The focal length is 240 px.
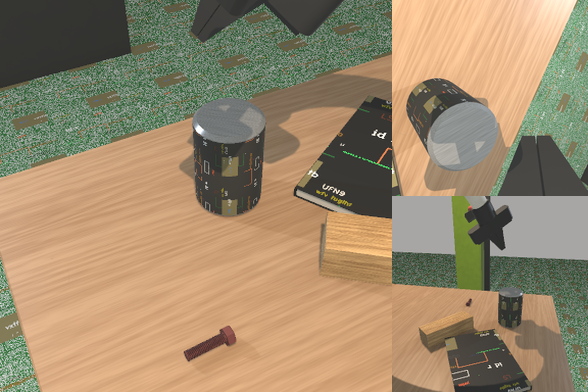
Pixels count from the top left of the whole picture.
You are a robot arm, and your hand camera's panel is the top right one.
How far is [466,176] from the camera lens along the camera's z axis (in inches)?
15.45

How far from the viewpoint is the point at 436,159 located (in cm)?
23.2

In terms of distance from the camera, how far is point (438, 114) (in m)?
0.226

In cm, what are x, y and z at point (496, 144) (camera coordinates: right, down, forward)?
(1.1, 7.7, 40.3)

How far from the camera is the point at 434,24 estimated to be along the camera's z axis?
0.303 meters

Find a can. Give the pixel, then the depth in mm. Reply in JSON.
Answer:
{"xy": [451, 124], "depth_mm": 228}

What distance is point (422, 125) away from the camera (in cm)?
24.5

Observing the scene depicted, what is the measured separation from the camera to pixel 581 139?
174.5 centimetres

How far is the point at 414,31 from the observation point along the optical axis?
0.295m

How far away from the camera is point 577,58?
148.2 centimetres
